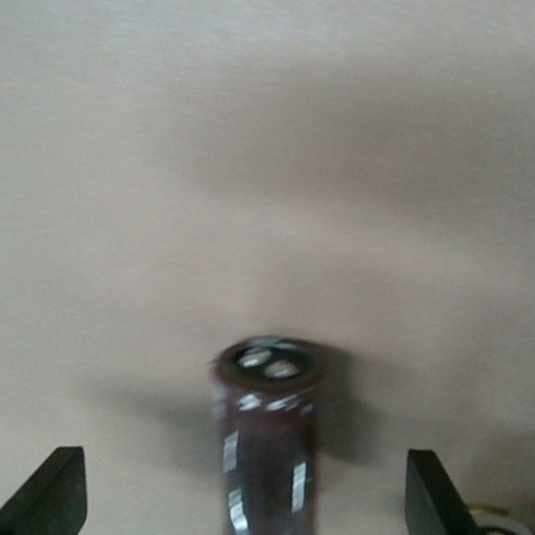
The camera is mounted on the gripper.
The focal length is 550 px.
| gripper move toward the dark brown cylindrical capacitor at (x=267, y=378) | 1 centimeter right / 4 centimeters up / 2 centimeters back |
